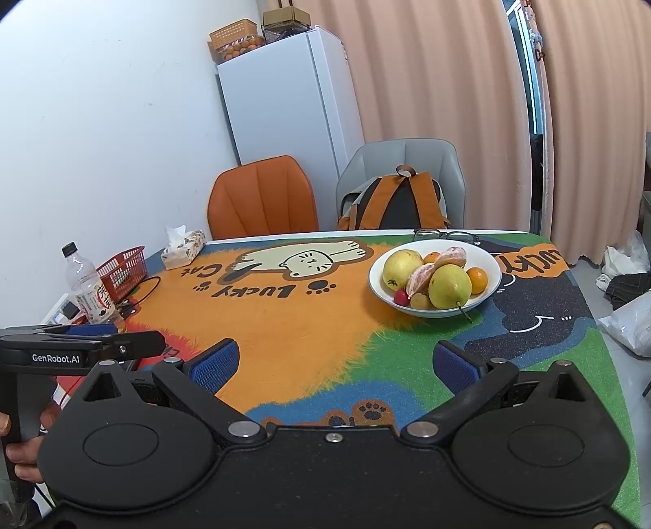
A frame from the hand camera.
(1) The orange padded chair at column 261, row 200 and the patterned tissue box at column 183, row 249: which one is nearer to the camera? Use a full sentence.
Solution: Of the orange padded chair at column 261, row 200 and the patterned tissue box at column 183, row 249, the shallower in depth is the patterned tissue box.
(2) The tall white fridge at column 285, row 102 and the orange-strapped backpack at column 401, row 204: which one is nearer to the camera? Use a full sentence.
Solution: Of the tall white fridge at column 285, row 102 and the orange-strapped backpack at column 401, row 204, the shallower in depth is the orange-strapped backpack.
(3) Point column 226, row 304 and the peeled mandarin at column 423, row 277: which one is nearer to the camera? Use a full sentence.
Solution: Of point column 226, row 304 and the peeled mandarin at column 423, row 277, the shallower in depth is the peeled mandarin at column 423, row 277.
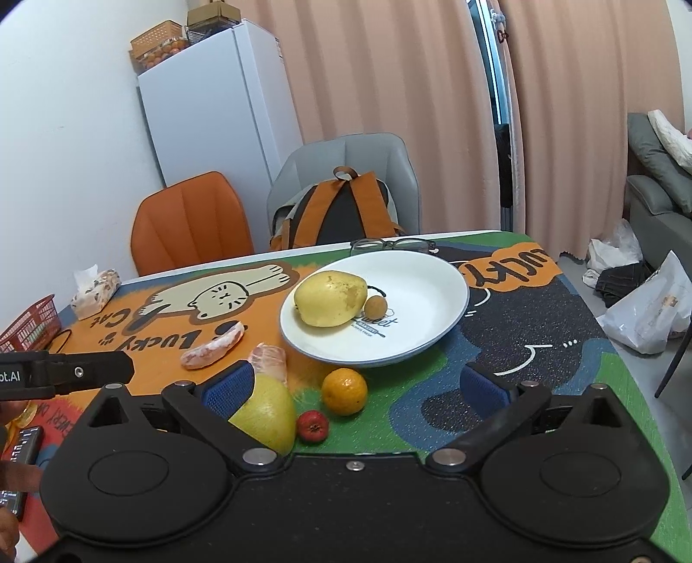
(4) The plate at column 437, row 299 and point column 481, row 394: which one is nearer to the camera? Use a full sentence.
Solution: Of the plate at column 437, row 299 and point column 481, row 394, the shallower in depth is point column 481, row 394.
(5) Point column 273, row 259 and point column 158, row 143: which one is nearer to the camera? Use a full sentence.
Solution: Of point column 273, row 259 and point column 158, row 143, the shallower in depth is point column 273, row 259.
(6) Point column 277, row 80 and point column 378, row 451: which one is nearer to the camera? Use a full sentence.
Solution: Of point column 277, row 80 and point column 378, row 451, the shallower in depth is point column 378, row 451.
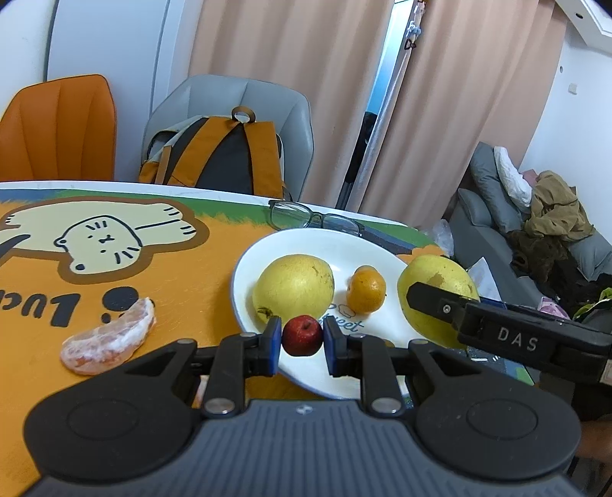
(7) The small red fruit at column 302, row 335 and point column 349, row 206: which one is nearer to the camera? Use a full sentence.
Solution: Of the small red fruit at column 302, row 335 and point column 349, row 206, the shallower in depth is the small red fruit at column 302, row 335.
(8) The small orange at column 366, row 289 and the white plate at column 325, row 245: which one is nearer to the camera? Use a full sentence.
Solution: Of the small orange at column 366, row 289 and the white plate at column 325, row 245, the shallower in depth is the small orange.
(9) The yellow pear at column 293, row 285 and the orange backpack at column 226, row 153: which one is nearer to the camera? Use a full sentence.
Solution: Of the yellow pear at column 293, row 285 and the orange backpack at column 226, row 153, the shallower in depth is the yellow pear.
